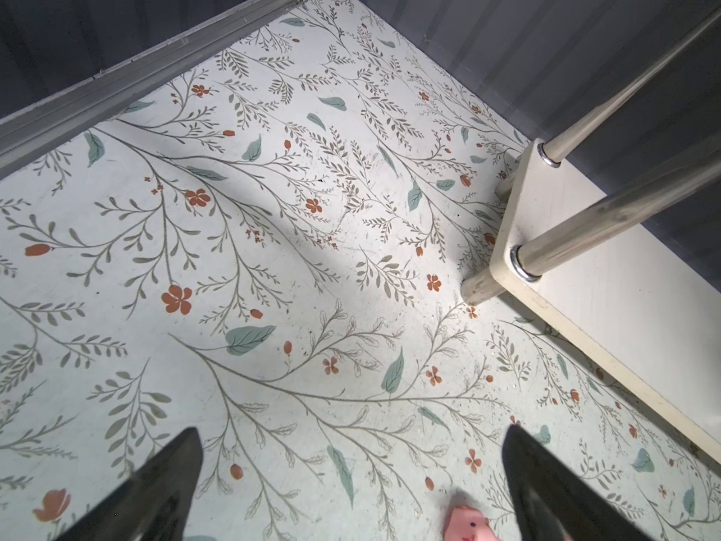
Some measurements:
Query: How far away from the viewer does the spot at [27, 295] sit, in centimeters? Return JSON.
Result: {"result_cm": 16.3}
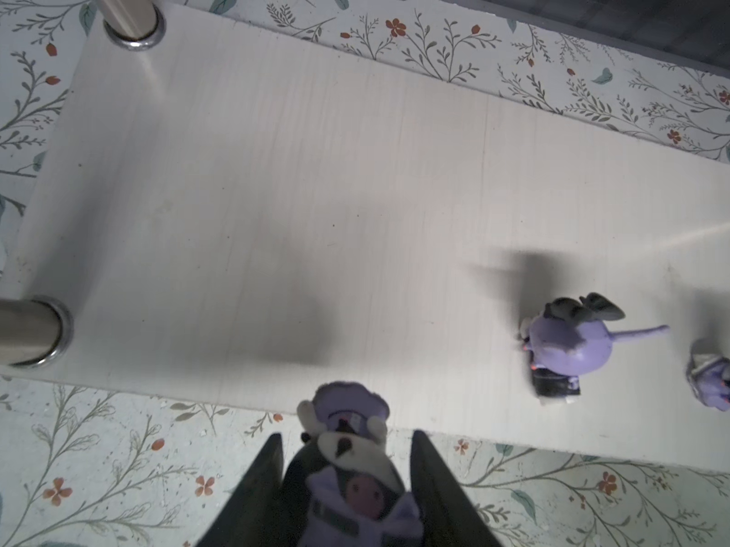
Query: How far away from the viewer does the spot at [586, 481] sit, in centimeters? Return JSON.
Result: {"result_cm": 24.9}
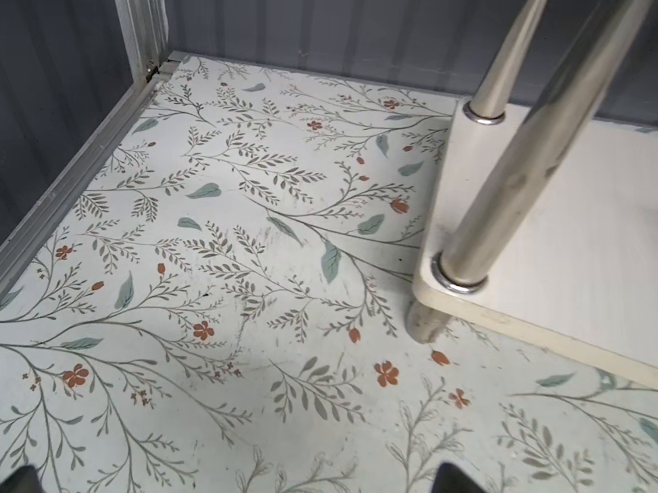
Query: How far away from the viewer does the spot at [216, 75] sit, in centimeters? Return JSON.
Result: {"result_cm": 47.0}
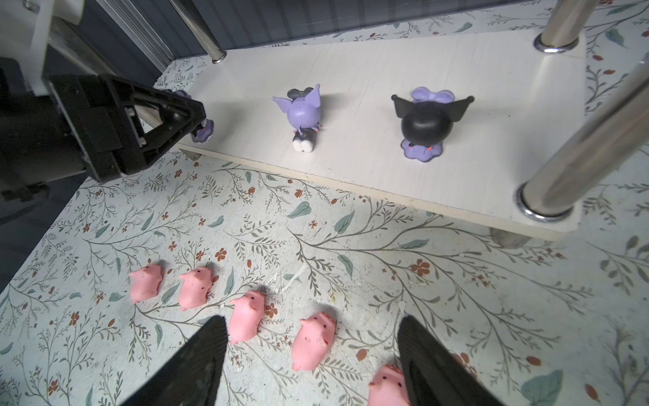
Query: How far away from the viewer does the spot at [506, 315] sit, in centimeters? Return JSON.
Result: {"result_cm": 18.7}
